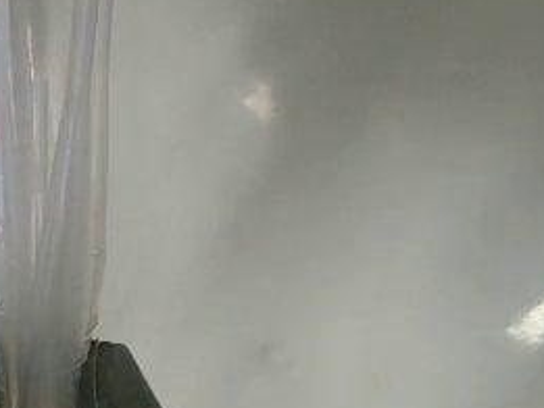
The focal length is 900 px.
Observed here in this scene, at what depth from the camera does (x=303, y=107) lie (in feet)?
0.689

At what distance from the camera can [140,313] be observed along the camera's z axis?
244mm

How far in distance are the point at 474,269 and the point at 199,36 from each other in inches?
3.25

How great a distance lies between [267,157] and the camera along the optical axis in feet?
0.711

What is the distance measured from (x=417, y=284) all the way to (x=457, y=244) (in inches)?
0.53

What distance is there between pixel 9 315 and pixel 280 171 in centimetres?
9.5

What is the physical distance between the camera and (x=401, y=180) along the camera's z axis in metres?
0.213

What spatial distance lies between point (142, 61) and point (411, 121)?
0.063m

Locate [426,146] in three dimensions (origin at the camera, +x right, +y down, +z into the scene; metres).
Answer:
(0.032, -0.012, 0.209)

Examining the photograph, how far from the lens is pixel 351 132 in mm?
210

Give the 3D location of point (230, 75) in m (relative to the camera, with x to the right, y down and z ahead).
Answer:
(-0.010, -0.029, 0.210)

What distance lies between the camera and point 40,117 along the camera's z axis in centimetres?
13.2

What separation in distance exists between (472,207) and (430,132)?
20 mm

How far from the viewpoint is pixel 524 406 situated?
23.1 centimetres

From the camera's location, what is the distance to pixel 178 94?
21.5cm

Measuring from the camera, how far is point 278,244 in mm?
226

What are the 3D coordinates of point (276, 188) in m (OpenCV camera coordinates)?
(0.000, -0.004, 0.220)
